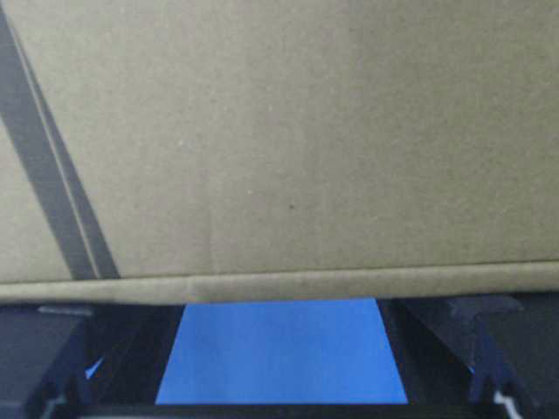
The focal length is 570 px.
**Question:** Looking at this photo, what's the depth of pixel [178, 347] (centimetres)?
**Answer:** 30.2 centimeters

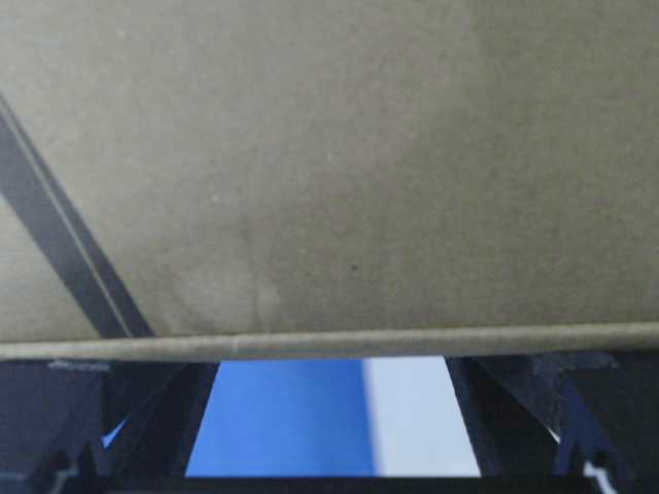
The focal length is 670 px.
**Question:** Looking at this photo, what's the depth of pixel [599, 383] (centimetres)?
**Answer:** 8.6 centimeters

